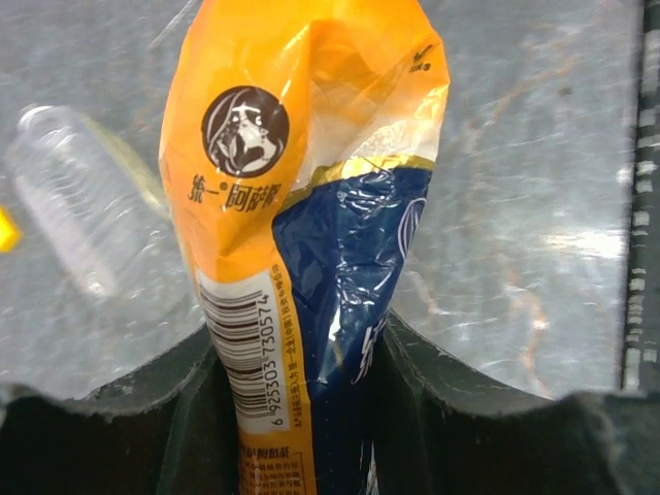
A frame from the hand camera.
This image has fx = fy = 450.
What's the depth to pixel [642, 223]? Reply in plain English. I'd say 279 millimetres.
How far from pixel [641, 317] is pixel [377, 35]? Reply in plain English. Approximately 274 millimetres.
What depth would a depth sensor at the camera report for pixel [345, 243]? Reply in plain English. Looks like 89 millimetres.
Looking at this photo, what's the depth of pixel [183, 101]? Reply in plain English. 68 millimetres.
